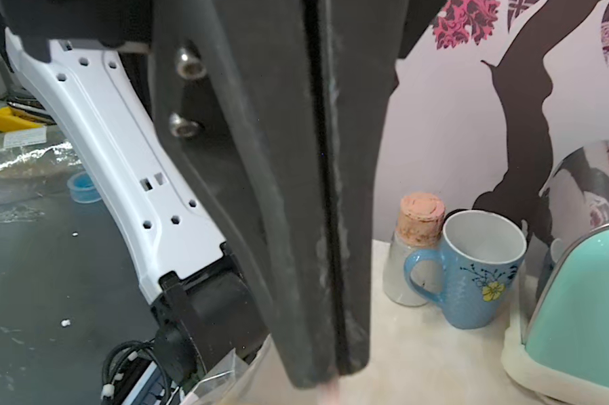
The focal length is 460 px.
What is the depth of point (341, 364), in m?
0.09
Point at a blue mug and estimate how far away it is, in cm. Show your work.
Position in the image: (470, 304)
Endpoints: (436, 303), (511, 222)
Size in pixels = sqrt((511 - 436)**2 + (303 - 222)**2) = 110 px
Physical size ~ 11.1 cm
Distance from the camera = focal length * physical size / size in pixels = 460 * 11.1 / 110 = 46.4 cm
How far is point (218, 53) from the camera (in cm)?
7.4
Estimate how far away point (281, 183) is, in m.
0.08
